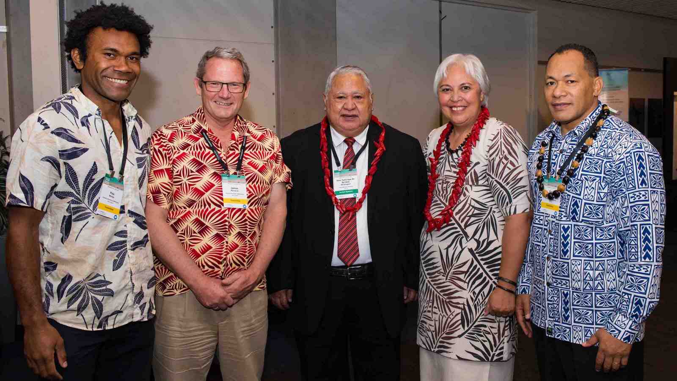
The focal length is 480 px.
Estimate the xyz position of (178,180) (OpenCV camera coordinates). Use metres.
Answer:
(-0.66, -0.04, 1.98)

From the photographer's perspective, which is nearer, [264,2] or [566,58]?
[566,58]

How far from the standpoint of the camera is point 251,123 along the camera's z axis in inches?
90.8

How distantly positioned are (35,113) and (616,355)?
2.21 m

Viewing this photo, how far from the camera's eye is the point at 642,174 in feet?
5.53

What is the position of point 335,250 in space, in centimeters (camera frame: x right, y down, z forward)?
(-2, 29, 231)

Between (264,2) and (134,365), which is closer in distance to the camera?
(134,365)

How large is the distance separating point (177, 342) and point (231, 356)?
0.81ft

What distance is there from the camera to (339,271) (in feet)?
7.56

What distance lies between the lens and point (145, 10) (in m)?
4.22

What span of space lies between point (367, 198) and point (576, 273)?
0.96 meters

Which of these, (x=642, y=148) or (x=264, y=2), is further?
(x=264, y=2)

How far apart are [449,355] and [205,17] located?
368cm

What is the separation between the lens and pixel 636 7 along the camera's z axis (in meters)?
7.22

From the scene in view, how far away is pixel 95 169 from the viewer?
5.66ft

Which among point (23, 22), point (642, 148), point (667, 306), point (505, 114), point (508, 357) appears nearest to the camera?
point (642, 148)

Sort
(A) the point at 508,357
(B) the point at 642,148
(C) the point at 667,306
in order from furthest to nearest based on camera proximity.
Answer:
(C) the point at 667,306, (A) the point at 508,357, (B) the point at 642,148

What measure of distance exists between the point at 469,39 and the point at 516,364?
3.87m

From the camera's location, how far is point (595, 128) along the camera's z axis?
1.84 metres

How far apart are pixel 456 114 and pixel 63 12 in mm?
3113

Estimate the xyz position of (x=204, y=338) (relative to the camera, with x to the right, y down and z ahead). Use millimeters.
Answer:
(-574, 635, 2059)

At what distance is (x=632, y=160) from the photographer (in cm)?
170

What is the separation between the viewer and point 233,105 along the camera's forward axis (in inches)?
83.2
